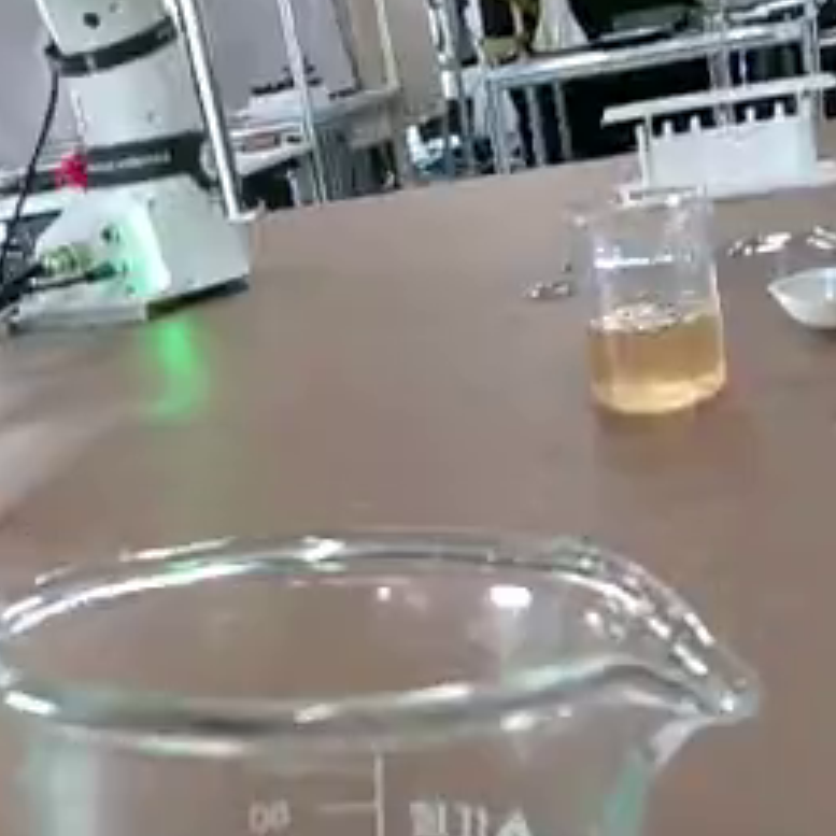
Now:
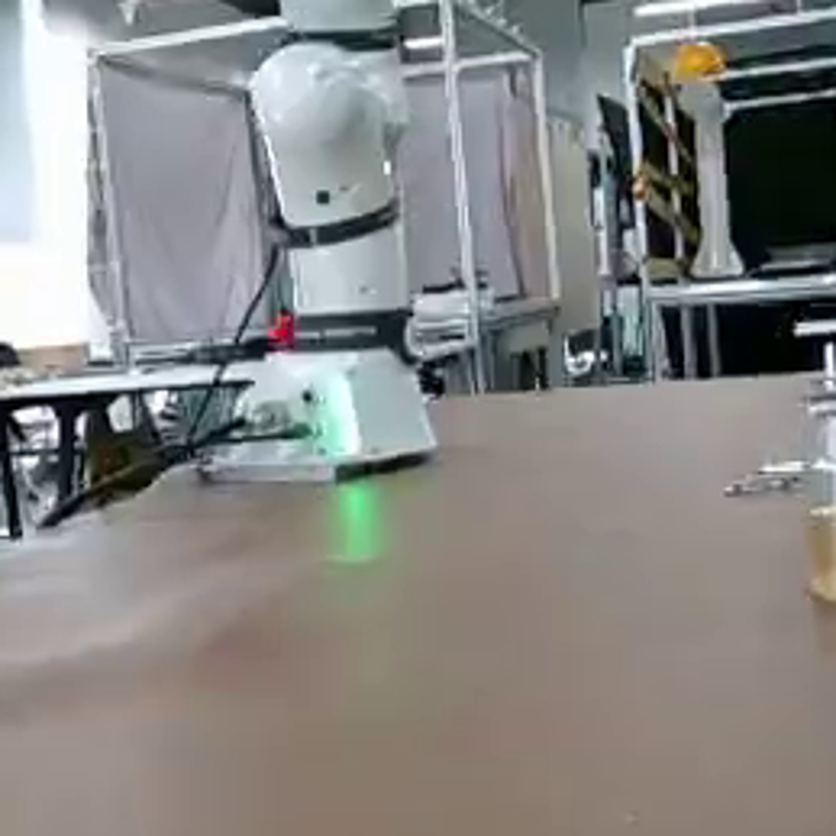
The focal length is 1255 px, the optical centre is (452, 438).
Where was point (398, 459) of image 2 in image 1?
[212, 290]
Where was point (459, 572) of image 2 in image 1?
[259, 414]
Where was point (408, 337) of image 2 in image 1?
[208, 158]
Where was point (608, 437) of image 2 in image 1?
[428, 244]
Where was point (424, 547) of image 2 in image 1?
[228, 387]
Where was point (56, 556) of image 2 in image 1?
out of view
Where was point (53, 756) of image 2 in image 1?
out of view
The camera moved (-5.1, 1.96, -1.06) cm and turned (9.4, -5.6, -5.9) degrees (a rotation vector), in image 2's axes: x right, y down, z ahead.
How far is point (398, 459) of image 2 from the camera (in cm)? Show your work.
Match in image 1: (212, 290)
Lens distortion: small
With the camera's turn undone = (212, 290) rotated by (-9.4, 5.6, 5.9) degrees = (344, 480)
Shift in x = 344 - 398 = -54 px
Pixels from centre = 344 - 452 = -108 px
Depth = (focal length * move right - pixels from centre * move ahead) / shift = (1255 * (-5.1) - (-108) * (-1.06)) / (-54) = (-6400.5 - 114.48) / (-54) = -6514.98 / (-54) = 120.6 cm
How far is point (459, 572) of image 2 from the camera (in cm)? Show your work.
Match in image 1: (259, 414)
Lens distortion: small
With the camera's turn undone = (259, 414) rotated by (-9.4, 5.6, 5.9) degrees = (375, 607)
Shift in x = 375 - 459 = -84 px
Pixels from centre = 375 - 452 = -77 px
Depth = (focal length * move right - pixels from centre * move ahead) / shift = (1255 * (-5.1) - (-77) * (-1.06)) / (-84) = (-6400.5 - 81.62) / (-84) = -6482.12 / (-84) = 77.2 cm
